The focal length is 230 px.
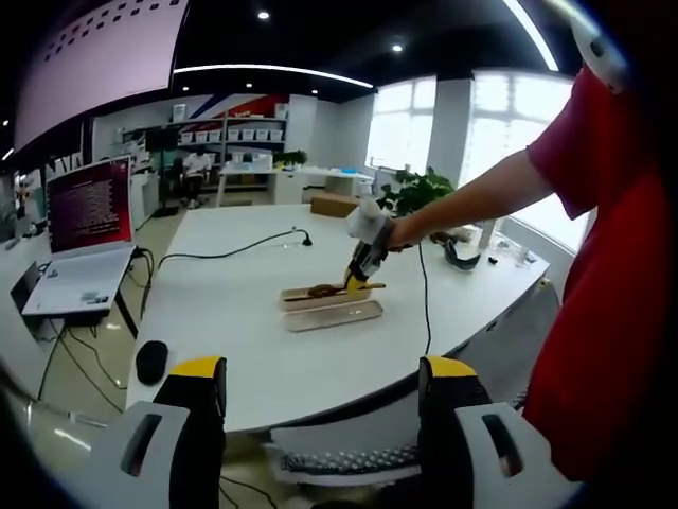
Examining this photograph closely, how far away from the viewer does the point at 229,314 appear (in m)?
0.463

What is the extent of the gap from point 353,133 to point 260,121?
7.874 ft

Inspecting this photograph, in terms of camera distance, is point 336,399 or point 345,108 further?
point 345,108

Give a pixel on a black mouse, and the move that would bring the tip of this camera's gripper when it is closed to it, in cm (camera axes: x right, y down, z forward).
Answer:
(152, 361), offset (-31.9, 13.7, 14.8)

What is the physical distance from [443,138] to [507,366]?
3171 millimetres

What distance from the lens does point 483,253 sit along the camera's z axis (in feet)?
3.431

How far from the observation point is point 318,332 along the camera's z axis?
1.500 ft

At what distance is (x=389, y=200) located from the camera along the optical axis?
1114 millimetres

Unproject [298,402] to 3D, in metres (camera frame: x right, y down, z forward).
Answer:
(-0.054, 0.235, 0.305)

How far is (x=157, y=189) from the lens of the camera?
3.267m

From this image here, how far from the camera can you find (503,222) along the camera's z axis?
1912mm

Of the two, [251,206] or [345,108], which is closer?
[251,206]

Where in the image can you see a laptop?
(79,228)

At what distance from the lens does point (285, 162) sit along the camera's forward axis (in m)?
3.394

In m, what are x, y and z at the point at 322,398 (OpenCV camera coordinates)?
(-0.015, 0.232, 0.317)

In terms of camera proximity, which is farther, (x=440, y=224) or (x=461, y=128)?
(x=461, y=128)

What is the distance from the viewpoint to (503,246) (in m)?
1.253

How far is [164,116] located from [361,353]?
6.805 meters

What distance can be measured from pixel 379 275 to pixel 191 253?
2.120 feet
